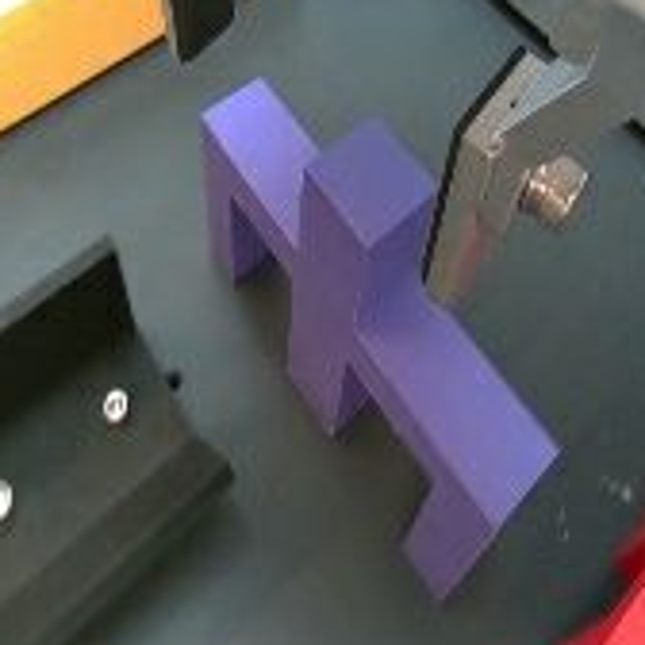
What's the range from the camera to pixel (274, 527) (m)?
0.24
In three-dimensional space, how far apart are pixel (562, 428) and pixel (577, 243) (m)?
0.08
Please report the distance between the lens and pixel (562, 428). (in m)
0.27
Report the depth value at pixel (232, 324). (in m)
0.28
